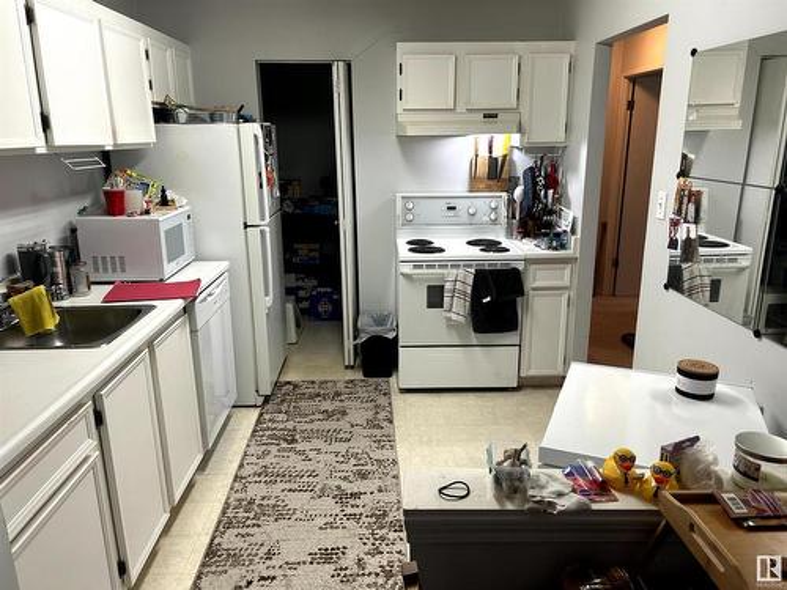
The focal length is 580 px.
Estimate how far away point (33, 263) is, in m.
2.44
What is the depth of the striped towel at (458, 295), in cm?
349.4
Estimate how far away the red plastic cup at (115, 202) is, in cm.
279.3
